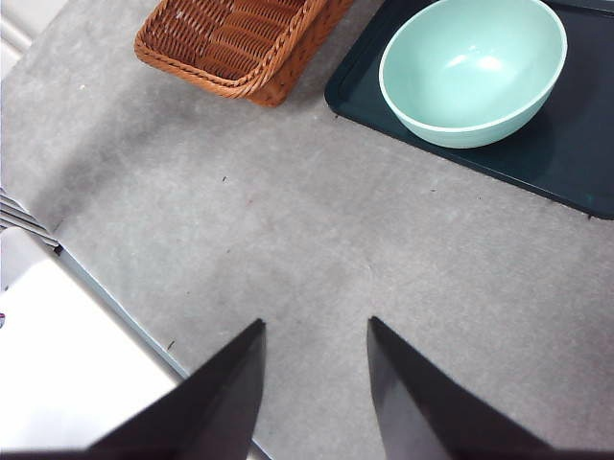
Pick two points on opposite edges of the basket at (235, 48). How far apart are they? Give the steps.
Real size: about 18.1 cm
Edge pixels: (135, 53), (314, 53)
Size in pixels = 314 - 135 = 179 px
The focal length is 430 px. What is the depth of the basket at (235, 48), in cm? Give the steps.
Depth = focal length * real size / size in pixels = 430 * 18.1 / 179 = 43.5 cm
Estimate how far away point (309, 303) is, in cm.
33.2
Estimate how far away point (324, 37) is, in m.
0.427
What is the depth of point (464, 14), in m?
0.328
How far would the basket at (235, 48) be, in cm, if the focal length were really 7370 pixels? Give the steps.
Depth = focal length * real size / size in pixels = 7370 * 18.1 / 179 = 745.2 cm
